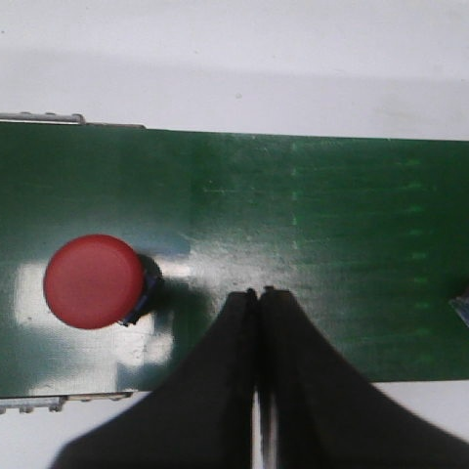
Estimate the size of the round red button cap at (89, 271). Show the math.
Physical span ≈ 4.0 cm
Endpoints: (78, 237), (107, 325)
Apparent span = sqrt((107 - 78)^2 + (325 - 237)^2) = 93 px
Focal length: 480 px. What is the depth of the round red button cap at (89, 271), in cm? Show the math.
Distance from the camera = focal length * physical span / apparent span = 480 * 4.0 / 93 = 20.6 cm
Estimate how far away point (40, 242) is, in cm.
26.2
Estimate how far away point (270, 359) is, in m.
0.10
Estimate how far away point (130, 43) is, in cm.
35.9
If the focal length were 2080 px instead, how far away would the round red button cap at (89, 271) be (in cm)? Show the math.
Distance from the camera = focal length * physical span / apparent span = 2080 * 4.0 / 93 = 89.5 cm
